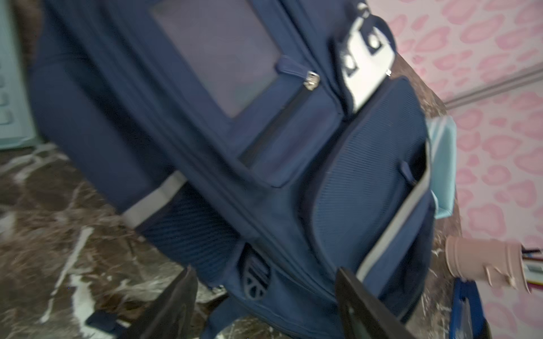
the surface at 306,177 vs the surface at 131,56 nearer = the surface at 131,56
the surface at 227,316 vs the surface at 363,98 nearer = the surface at 227,316
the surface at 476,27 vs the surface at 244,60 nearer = the surface at 244,60
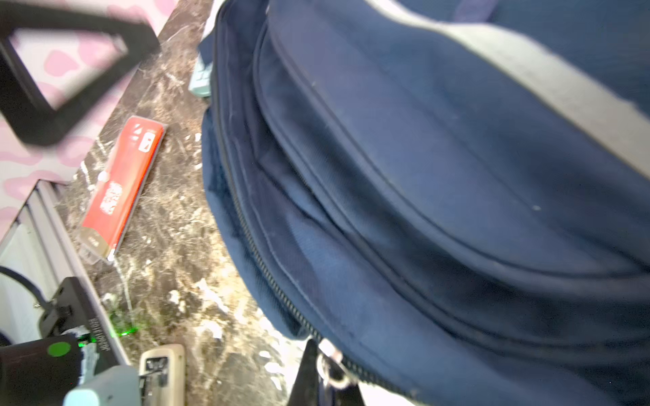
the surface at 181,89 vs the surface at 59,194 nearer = the surface at 181,89
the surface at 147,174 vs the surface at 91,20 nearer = the surface at 91,20
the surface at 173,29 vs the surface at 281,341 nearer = the surface at 281,341
